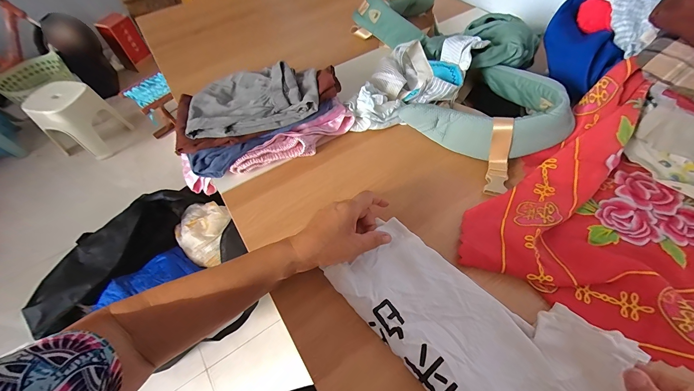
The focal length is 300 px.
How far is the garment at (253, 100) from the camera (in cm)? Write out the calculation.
Opposite edges: (188, 119), (318, 84)
True size ≈ 24.1 cm
Size in the image = √((318 - 188)² + (119 - 84)²) = 135 px
Distance from the camera = focal length × true size / size in the image = 300 × 24.1 / 135 = 53.6 cm
